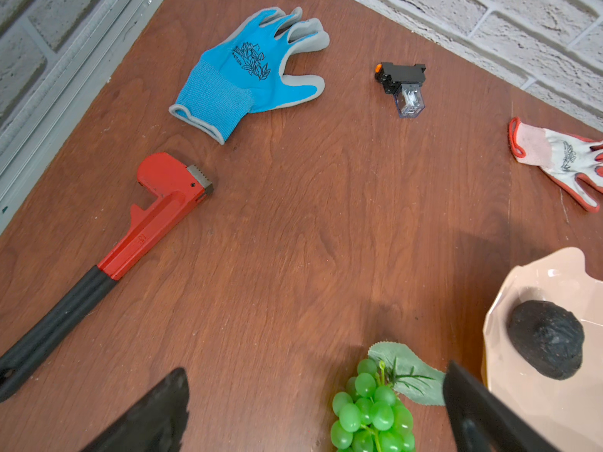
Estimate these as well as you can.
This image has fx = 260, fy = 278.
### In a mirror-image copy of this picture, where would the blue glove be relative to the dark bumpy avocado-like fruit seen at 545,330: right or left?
Right.

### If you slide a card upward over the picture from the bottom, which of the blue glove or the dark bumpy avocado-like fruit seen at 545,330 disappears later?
The blue glove.

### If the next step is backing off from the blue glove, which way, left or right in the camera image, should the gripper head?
Right.

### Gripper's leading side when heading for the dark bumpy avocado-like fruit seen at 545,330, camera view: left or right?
Right.

